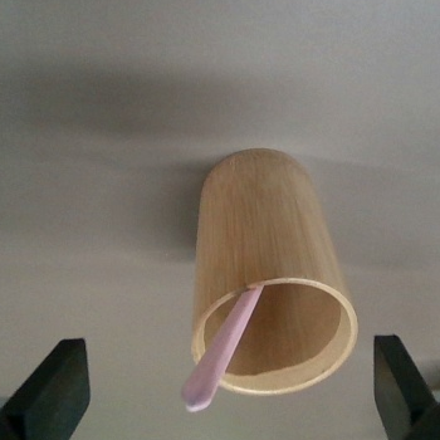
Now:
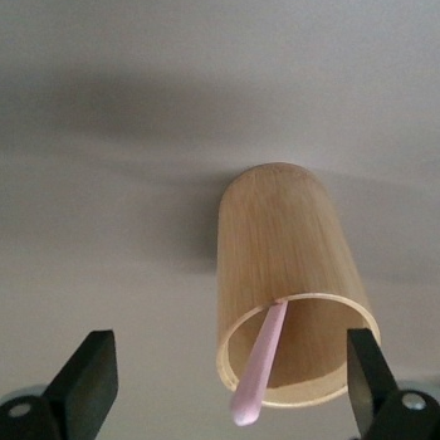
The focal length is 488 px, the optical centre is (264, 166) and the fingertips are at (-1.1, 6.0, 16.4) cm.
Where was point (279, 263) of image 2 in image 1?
[254, 248]
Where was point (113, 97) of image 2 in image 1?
[96, 87]
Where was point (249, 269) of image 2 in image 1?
[224, 255]
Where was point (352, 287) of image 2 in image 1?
[328, 271]
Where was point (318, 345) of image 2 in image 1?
[299, 331]
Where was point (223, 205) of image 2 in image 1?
[203, 192]
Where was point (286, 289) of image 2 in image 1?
[258, 275]
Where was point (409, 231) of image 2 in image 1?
[395, 216]
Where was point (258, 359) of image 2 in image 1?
[217, 346]
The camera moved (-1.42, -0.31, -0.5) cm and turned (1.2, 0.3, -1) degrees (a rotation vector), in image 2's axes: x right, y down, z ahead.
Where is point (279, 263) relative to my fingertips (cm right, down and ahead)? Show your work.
Match in image 1: (254, 248)
Lens distortion: small
Without the rotation = (254, 248) rotated by (-1.2, -0.3, 1) degrees = (250, 258)
Parallax in x = 250 - 279 = -29 px
Pixels from centre = 250 - 264 = -14 px
Depth = (focal length × move right - pixels from centre × move ahead) / parallax = (488 × (-1.42) - (-14) × (-0.5)) / (-29) = (-692.96 - 7) / (-29) = -699.96 / (-29) = 24.1 cm
Right of the camera = (x - centre x) × depth / focal length = (279 - 264) × 24.1 / 488 = 0.7 cm
Down from the camera = (y - centre y) × depth / focal length = (263 - 166) × 24.1 / 488 = 4.8 cm
Offset = (right, down, depth) - fingertips = (0.7, 4.8, 24.1) - (-1.1, 6.0, 16.4) = (1.8, -1.2, 7.7) cm
Is that point where the fingertips would close? no
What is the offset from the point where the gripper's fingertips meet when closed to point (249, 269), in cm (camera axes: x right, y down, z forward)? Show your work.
Match in image 1: (224, 255)
Lens distortion: small
Without the rotation = (224, 255) rotated by (-1.2, -0.3, 1) degrees = (220, 265)
Parallax in x = 220 - 249 = -29 px
Pixels from centre = 220 - 264 = -44 px
Depth = (focal length × move right - pixels from centre × move ahead) / parallax = (488 × (-1.42) - (-44) × (-0.5)) / (-29) = (-692.96 - 22) / (-29) = -714.96 / (-29) = 24.7 cm
Right of the camera = (x - centre x) × depth / focal length = (249 - 264) × 24.7 / 488 = -0.8 cm
Down from the camera = (y - centre y) × depth / focal length = (269 - 166) × 24.7 / 488 = 5.2 cm
Offset = (right, down, depth) - fingertips = (-0.8, 5.2, 24.7) - (-1.1, 6.0, 16.4) = (0.3, -0.8, 8.3) cm
Is that point where the fingertips would close? no
